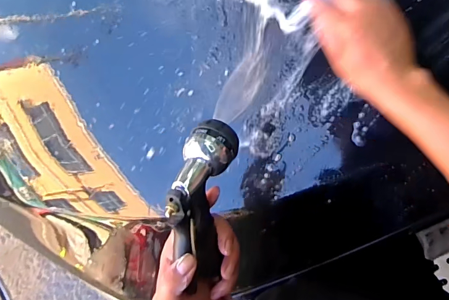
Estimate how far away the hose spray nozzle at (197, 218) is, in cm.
39.7
